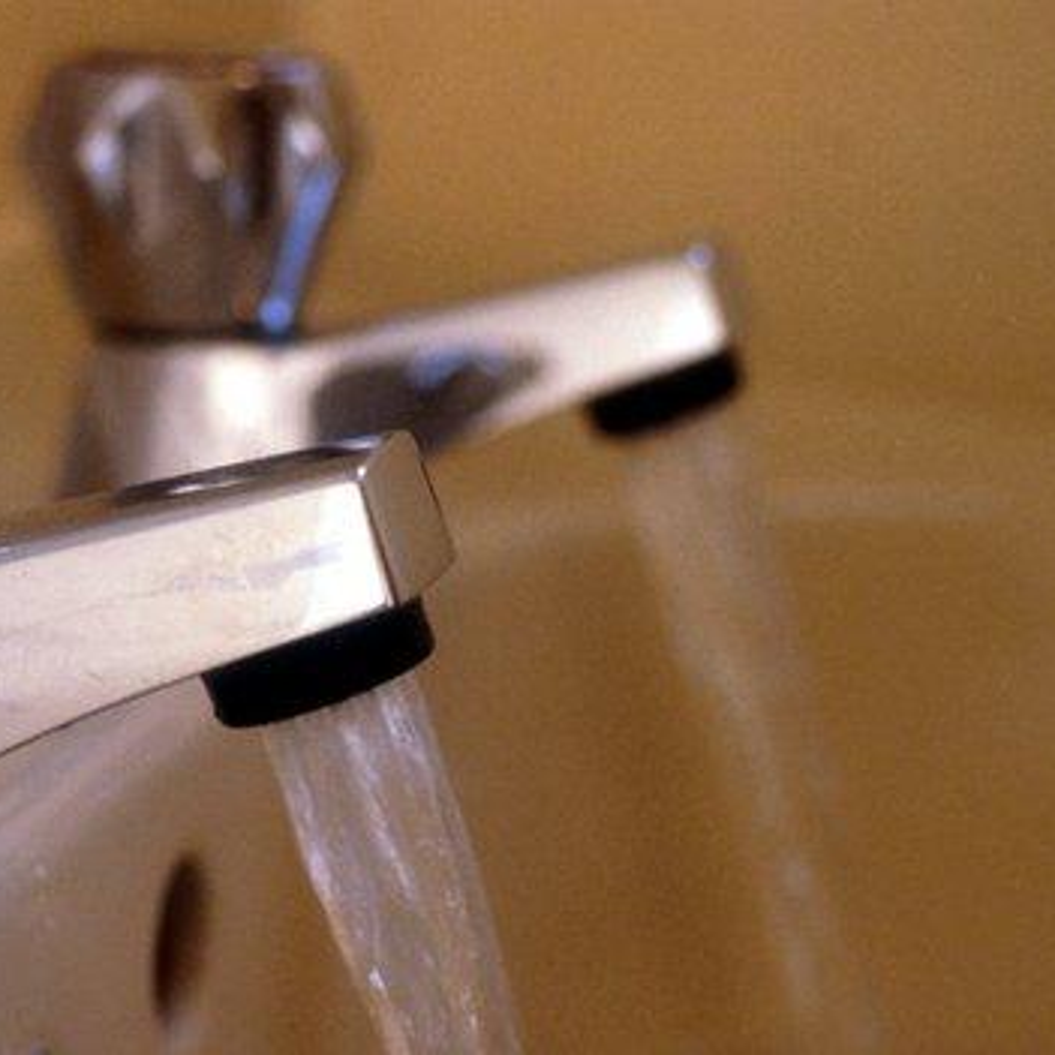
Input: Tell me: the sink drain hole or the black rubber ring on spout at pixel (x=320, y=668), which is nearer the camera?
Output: The black rubber ring on spout.
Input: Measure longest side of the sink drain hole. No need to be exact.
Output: 2 centimetres.
